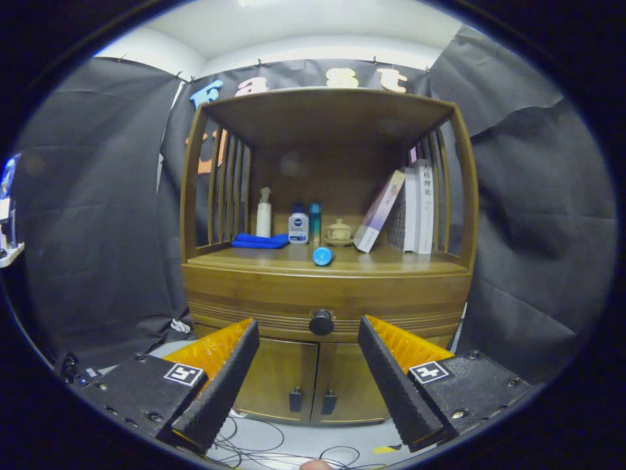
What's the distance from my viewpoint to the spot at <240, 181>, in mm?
The z-distance from the camera to the spot at <240, 181> is 585 millimetres.
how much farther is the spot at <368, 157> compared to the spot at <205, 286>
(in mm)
Along the optical axis, the spot at <368, 157> lies beyond the spot at <205, 286> by 294 millimetres.
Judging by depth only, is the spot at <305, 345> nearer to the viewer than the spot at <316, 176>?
Yes
